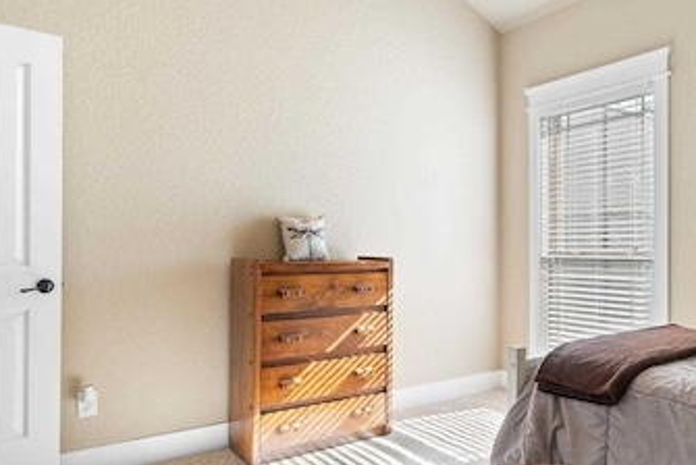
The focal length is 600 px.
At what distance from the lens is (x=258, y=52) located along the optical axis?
3.43 m

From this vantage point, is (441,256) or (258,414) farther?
(441,256)

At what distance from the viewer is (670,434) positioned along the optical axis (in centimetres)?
162

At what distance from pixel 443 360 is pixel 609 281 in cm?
124

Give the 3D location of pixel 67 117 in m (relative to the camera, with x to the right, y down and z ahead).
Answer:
(-1.25, -0.53, 2.98)

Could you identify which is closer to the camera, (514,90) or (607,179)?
(607,179)

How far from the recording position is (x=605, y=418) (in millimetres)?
1832

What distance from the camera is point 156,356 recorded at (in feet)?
10.3

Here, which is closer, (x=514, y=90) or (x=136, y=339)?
(x=136, y=339)

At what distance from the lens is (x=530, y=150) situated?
4.02 meters

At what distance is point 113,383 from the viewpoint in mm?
3055

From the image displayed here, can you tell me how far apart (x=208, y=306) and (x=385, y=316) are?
3.08 ft

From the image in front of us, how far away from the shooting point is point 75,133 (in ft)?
9.81

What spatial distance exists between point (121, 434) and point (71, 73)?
1.72 metres

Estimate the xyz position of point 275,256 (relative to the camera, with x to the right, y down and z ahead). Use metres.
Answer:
(-0.38, 0.14, 3.46)

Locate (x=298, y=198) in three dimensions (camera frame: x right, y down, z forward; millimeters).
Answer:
(-262, -196, 3523)

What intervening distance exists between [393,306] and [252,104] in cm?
140

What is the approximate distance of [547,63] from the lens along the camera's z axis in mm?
3890

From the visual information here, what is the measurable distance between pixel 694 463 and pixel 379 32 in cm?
307

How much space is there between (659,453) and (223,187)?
246 cm

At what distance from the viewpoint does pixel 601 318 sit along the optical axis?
11.5ft
